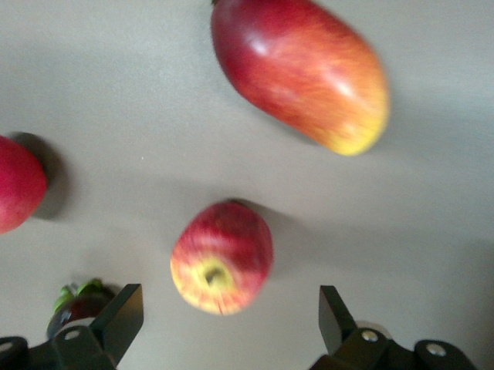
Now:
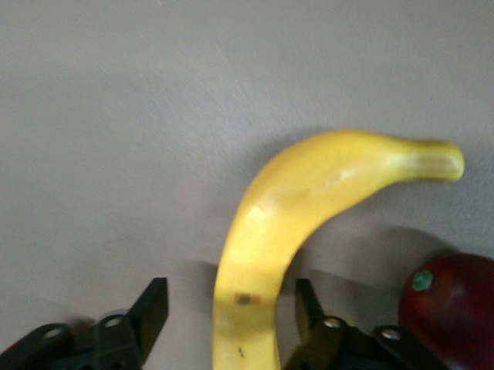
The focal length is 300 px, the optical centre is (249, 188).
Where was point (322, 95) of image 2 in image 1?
out of view
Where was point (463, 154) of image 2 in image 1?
out of view
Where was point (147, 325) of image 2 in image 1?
on the gripper
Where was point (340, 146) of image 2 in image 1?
out of view
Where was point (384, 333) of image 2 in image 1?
on the gripper
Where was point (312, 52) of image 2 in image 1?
out of view
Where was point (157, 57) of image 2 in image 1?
out of view
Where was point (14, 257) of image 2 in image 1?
out of view
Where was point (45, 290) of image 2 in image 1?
out of view
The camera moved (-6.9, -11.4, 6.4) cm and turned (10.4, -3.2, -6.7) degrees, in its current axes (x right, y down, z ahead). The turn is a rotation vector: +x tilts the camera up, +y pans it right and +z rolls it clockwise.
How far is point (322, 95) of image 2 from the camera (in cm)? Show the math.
Match in image 1: out of view, so can't triangulate
Depth by eye ≈ 15.4 cm
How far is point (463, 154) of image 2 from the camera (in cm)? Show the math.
Match in image 1: out of view, so can't triangulate
Depth by eye ≈ 14.1 cm
